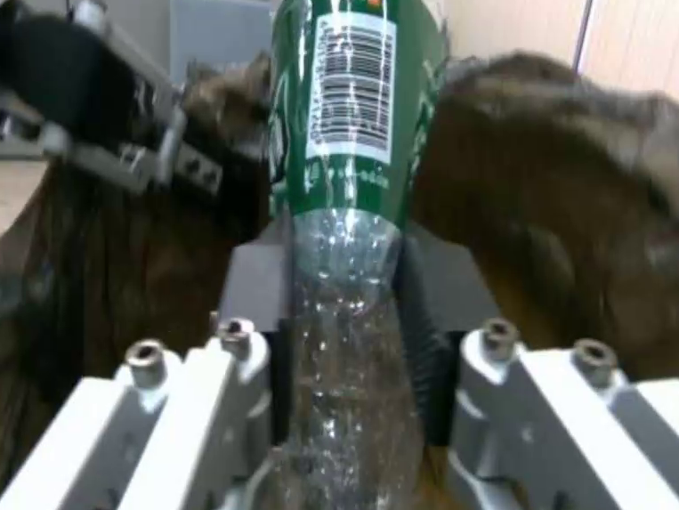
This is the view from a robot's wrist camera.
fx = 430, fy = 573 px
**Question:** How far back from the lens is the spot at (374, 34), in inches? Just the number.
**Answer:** 4.9

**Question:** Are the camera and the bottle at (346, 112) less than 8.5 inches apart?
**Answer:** Yes

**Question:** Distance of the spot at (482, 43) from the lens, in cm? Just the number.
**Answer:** 126.9

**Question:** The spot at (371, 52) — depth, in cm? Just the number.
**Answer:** 12.5

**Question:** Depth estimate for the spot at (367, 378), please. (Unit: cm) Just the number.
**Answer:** 12.0

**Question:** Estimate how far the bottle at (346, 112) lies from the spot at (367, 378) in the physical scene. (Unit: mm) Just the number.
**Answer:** 55

